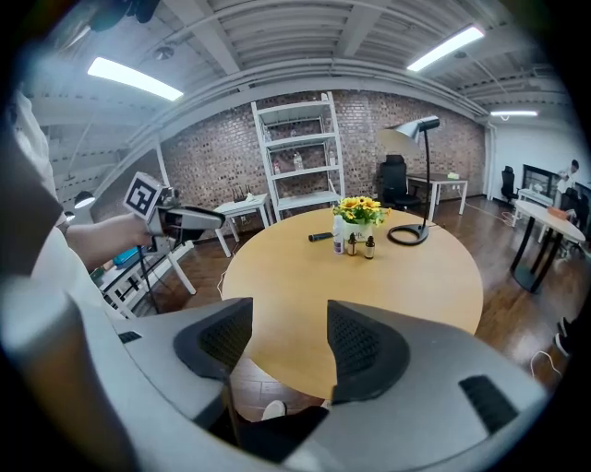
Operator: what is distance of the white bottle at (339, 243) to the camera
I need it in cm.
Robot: 48.2 centimeters, roughly.
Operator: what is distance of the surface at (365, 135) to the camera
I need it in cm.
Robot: 202.2 centimeters, roughly.
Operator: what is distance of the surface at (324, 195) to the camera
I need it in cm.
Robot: 208.9 centimeters, roughly.
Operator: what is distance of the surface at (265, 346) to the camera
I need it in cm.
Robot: 25.4 centimeters, roughly.
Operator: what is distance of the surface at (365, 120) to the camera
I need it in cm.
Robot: 190.4 centimeters, roughly.
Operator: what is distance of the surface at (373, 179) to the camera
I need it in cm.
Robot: 233.4 centimeters, roughly.
